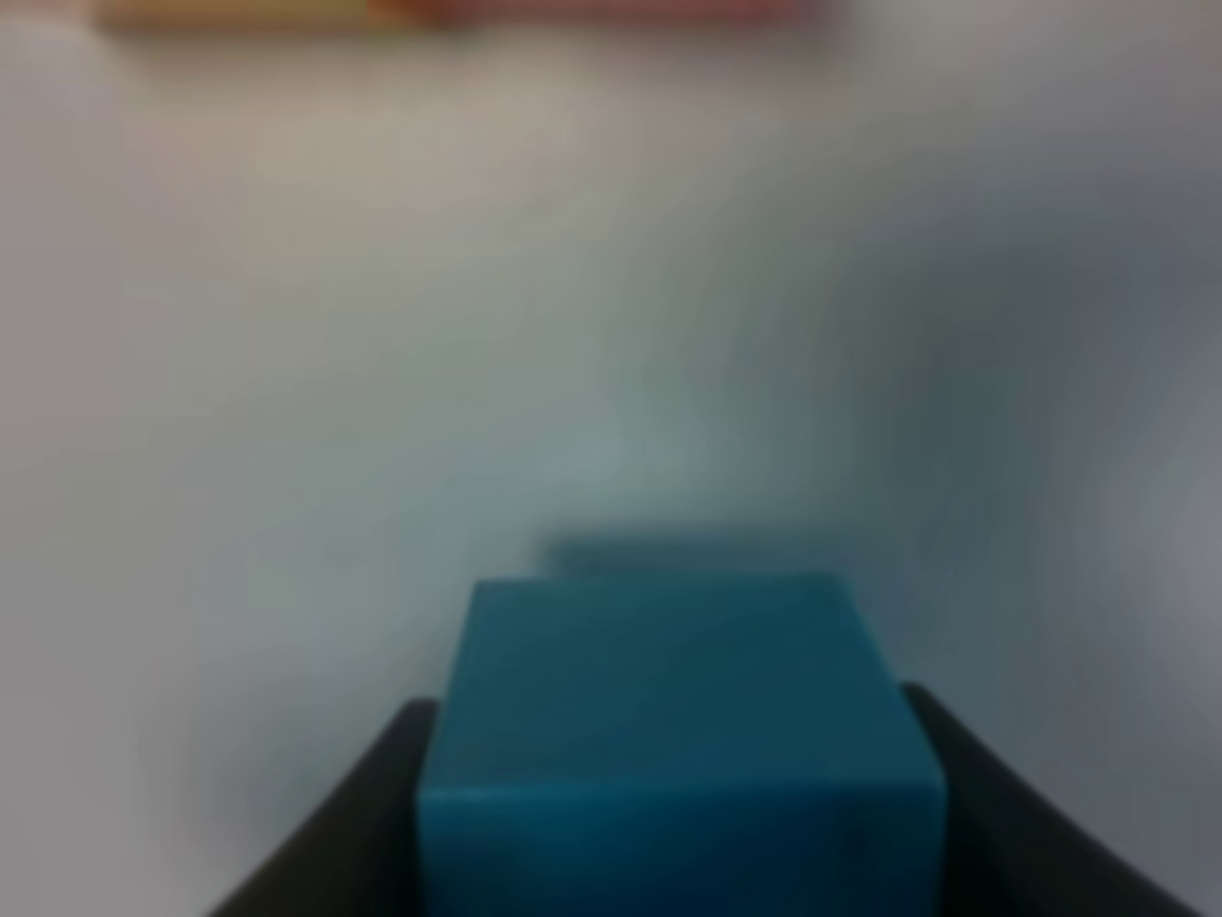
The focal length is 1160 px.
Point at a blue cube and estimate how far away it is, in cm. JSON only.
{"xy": [659, 746], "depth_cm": 10.1}
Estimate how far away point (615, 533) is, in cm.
15.0
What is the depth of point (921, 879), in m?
0.100
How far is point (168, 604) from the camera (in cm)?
15.2
